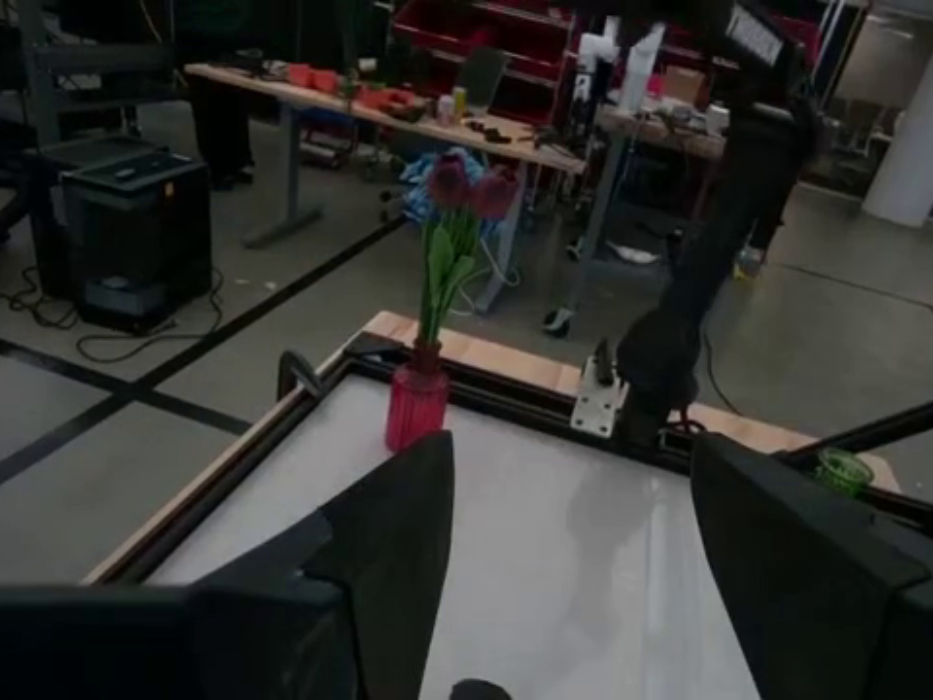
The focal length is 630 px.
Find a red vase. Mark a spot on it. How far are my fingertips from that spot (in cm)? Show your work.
Where the fingertips would meet: at (581, 466), depth ≈ 11.0 cm
Red vase: at (422, 382), depth ≈ 61.3 cm
Forward = object depth − fingertip depth = 61.3 − 11.0 = 50.3 cm
Right of the fingertips ≈ -10.8 cm
Down from the fingertips ≈ 0.6 cm
Distance = √(forward² + right² + down²) = √(50.3² + (-10.8)² + 0.6²) = 51.4 cm
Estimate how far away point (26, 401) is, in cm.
184.4
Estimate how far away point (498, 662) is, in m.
0.49
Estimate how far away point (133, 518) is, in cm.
155.0
